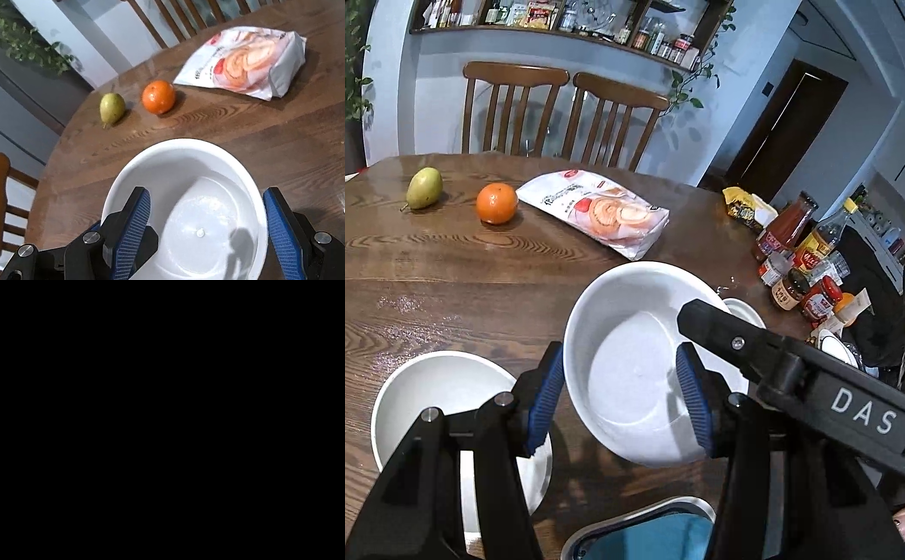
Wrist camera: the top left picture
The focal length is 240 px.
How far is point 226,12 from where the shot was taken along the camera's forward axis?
3.799 feet

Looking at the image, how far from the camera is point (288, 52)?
26.5 centimetres

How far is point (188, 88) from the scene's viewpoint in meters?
0.43

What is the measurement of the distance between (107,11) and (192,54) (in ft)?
3.41

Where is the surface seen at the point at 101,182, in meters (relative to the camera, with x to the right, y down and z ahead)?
(-0.133, 0.079, 0.424)

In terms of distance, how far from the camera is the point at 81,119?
62.5 centimetres

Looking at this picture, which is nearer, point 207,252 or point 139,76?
point 207,252

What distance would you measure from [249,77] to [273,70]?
0.04 metres

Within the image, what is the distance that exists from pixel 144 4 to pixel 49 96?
2.444ft

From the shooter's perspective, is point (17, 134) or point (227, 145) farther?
point (17, 134)

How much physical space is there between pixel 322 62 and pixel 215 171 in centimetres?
27.4

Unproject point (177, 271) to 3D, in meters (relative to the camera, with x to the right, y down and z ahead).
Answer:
(0.001, 0.098, 0.159)

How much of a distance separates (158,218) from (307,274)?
0.14 m

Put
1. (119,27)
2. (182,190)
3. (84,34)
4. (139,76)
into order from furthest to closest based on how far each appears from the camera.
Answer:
1. (119,27)
2. (84,34)
3. (139,76)
4. (182,190)

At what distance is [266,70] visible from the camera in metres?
0.27

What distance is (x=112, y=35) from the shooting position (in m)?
1.37

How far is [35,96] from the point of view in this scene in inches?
44.80

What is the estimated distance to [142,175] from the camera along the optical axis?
0.17 meters

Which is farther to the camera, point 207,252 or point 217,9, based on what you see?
point 217,9

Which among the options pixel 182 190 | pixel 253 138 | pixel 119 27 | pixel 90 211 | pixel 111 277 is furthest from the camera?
pixel 119 27

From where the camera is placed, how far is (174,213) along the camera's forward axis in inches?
7.10

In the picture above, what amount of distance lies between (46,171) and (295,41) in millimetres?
655

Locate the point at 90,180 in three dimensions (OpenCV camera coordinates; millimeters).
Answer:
(-163, 79, 448)
